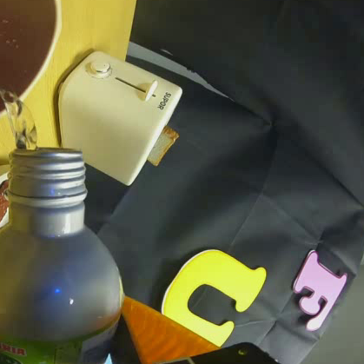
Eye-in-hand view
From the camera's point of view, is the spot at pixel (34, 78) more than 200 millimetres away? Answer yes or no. no
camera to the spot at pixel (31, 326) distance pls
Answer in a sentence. It's 72 millimetres away.
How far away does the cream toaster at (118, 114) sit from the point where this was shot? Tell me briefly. About 351 millimetres.
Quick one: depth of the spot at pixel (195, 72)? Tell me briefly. 867 millimetres.
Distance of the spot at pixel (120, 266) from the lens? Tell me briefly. Around 628 millimetres.
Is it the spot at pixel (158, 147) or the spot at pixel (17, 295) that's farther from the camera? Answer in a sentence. The spot at pixel (158, 147) is the more distant one.
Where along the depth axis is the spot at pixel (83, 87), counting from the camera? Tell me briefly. Around 339 millimetres.
